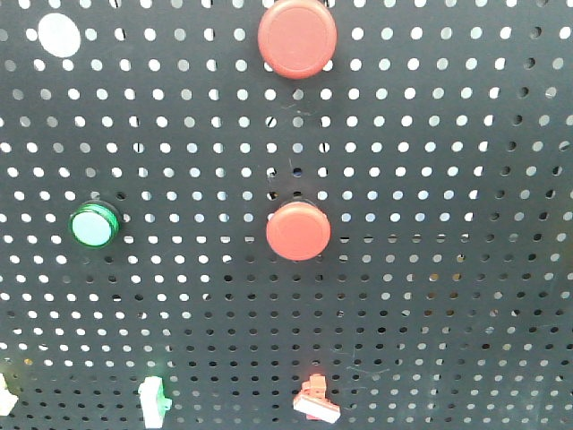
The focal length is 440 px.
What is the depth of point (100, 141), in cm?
26.2
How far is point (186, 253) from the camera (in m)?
0.295
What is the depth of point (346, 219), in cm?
28.4
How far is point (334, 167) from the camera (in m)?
0.269
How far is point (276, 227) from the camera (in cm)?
26.2
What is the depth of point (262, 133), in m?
0.260
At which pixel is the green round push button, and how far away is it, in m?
(93, 225), 0.273 m
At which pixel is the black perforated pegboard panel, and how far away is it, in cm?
(174, 116), 25.5 cm
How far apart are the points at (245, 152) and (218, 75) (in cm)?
4.7
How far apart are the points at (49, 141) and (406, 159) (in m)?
0.214
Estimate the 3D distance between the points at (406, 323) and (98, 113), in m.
0.251
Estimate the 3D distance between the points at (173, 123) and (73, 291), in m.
0.146
